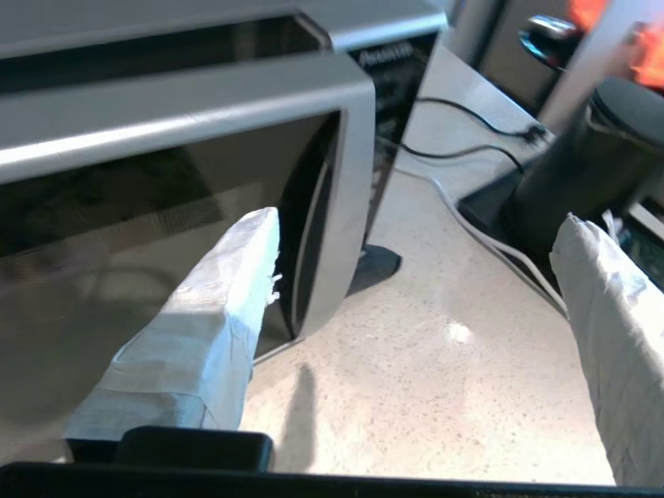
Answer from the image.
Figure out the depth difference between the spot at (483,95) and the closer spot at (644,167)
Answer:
0.392 metres
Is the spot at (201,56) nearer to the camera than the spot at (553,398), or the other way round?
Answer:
The spot at (201,56)
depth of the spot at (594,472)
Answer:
0.407 metres
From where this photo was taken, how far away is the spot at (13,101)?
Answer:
0.174 metres
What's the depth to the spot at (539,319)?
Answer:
0.504 metres
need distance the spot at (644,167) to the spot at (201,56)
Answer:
0.420 metres
